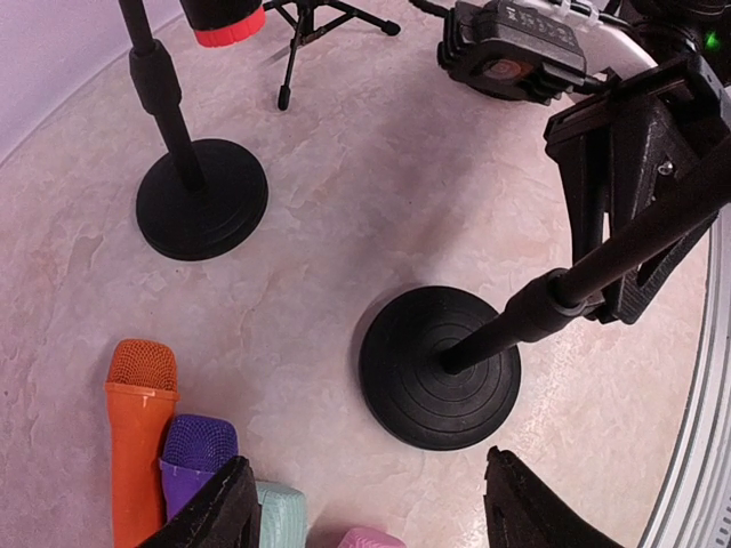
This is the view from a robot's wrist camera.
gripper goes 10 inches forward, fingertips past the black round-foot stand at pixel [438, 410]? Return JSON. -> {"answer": true}
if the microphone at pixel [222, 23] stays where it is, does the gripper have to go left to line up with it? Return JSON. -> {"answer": true}
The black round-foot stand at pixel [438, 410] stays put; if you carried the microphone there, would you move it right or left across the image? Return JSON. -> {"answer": "right"}
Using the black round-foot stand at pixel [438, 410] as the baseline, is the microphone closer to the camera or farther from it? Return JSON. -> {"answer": "closer"}
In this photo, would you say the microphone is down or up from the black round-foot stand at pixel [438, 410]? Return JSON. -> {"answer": "up"}
